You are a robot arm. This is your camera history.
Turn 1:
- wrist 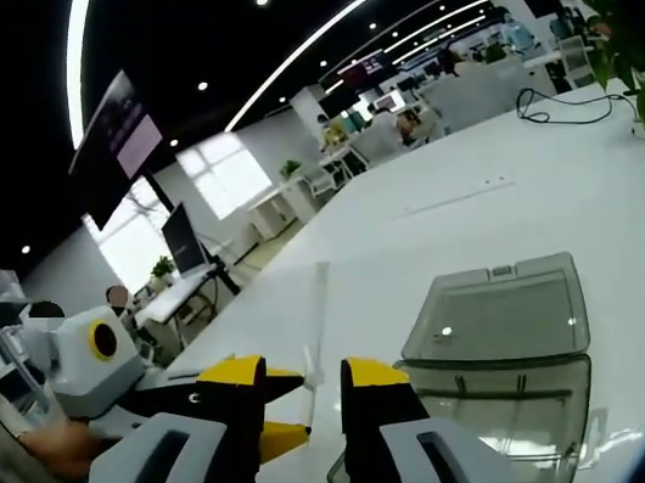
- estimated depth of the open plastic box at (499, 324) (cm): 17
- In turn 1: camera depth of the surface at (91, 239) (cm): 314
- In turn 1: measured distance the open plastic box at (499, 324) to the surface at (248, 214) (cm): 517
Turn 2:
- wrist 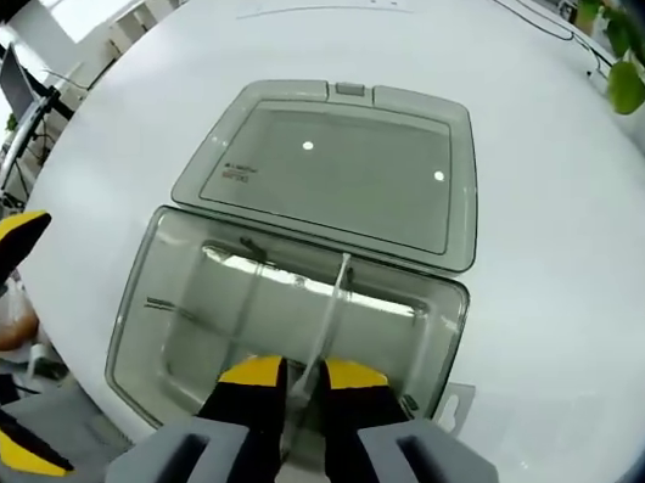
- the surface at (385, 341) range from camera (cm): 13
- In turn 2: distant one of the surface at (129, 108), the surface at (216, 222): surface at (129, 108)
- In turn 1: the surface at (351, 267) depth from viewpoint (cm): 49
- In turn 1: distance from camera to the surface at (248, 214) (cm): 504
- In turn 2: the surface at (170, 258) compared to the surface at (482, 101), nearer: surface at (170, 258)
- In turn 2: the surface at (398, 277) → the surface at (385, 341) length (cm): 4
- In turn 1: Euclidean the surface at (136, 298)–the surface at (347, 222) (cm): 354
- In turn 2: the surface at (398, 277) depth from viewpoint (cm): 11
